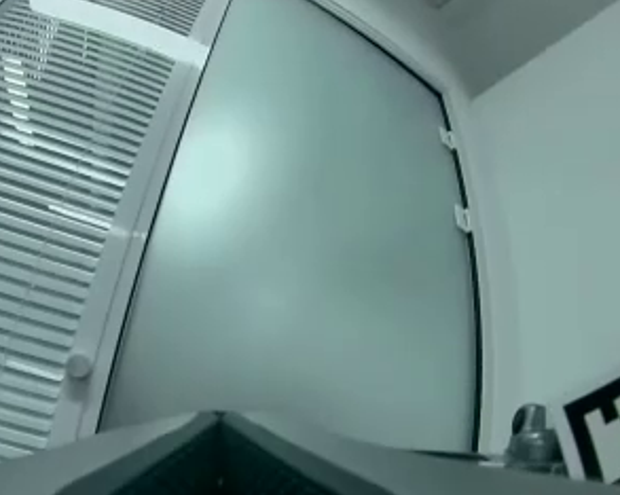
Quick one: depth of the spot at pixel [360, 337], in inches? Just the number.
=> 22.3
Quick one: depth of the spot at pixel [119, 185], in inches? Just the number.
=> 14.9
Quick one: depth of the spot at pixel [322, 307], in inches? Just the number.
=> 21.1
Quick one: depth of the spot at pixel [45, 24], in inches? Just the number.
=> 14.3
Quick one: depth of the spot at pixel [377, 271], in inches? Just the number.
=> 25.3
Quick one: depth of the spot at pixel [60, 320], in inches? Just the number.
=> 11.3
